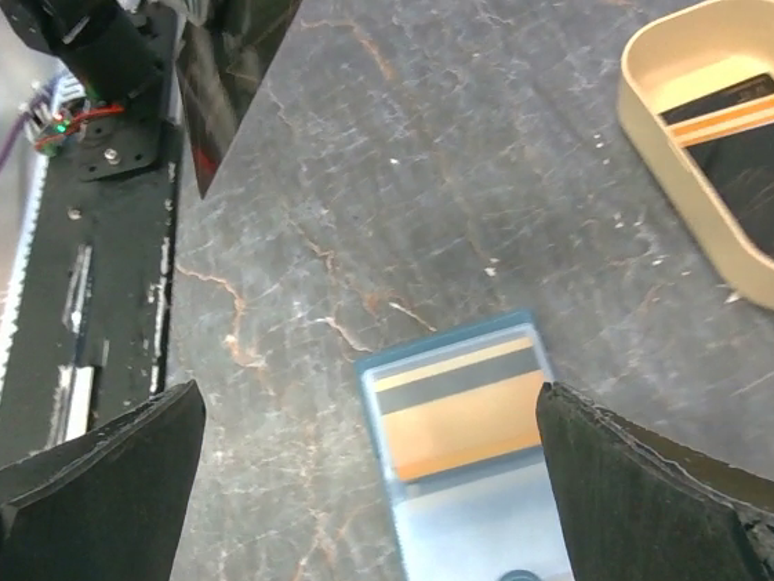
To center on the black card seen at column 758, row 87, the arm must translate right.
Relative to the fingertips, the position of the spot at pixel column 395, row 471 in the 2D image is lower.
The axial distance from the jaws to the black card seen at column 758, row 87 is 252 mm.
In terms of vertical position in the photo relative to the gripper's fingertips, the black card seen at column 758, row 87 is further up.
